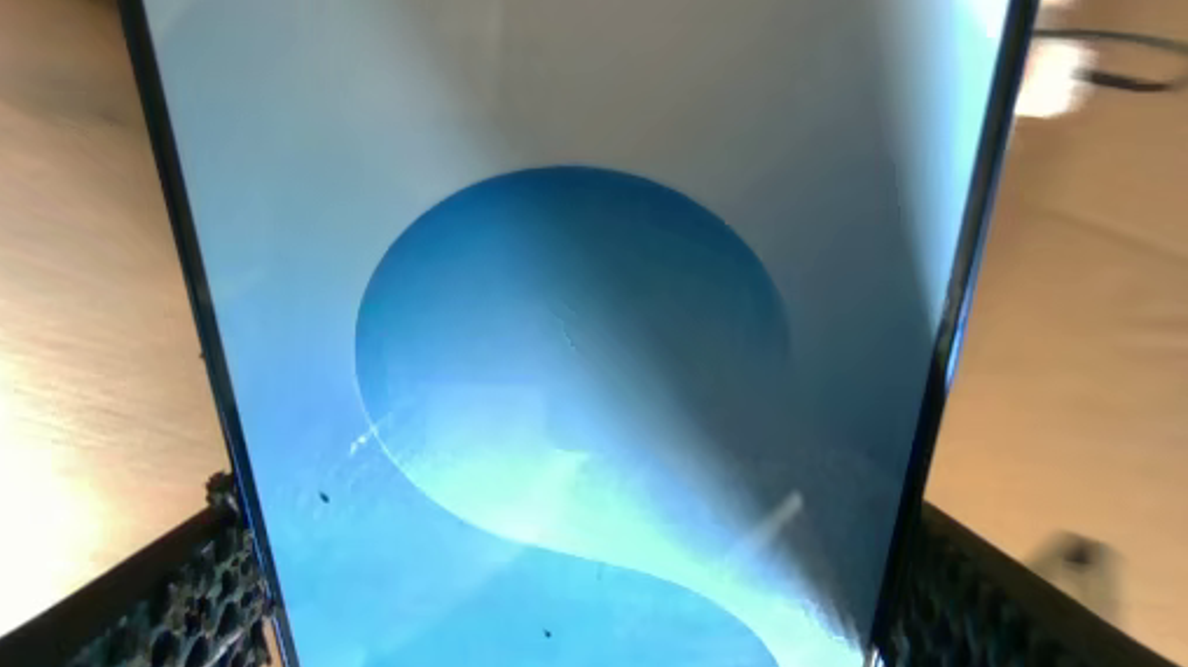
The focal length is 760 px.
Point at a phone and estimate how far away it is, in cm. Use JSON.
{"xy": [578, 94], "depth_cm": 6.5}
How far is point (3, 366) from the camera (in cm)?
15.4
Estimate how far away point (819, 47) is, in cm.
6.3
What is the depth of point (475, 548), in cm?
8.6
